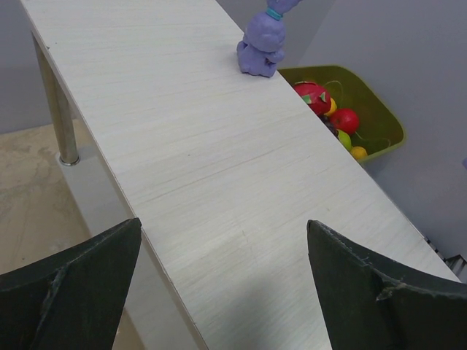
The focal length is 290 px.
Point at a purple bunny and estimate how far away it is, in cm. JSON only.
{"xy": [260, 52], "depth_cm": 26.4}
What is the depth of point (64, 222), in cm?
47.1
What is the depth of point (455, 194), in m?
0.714
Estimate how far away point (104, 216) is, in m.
0.438
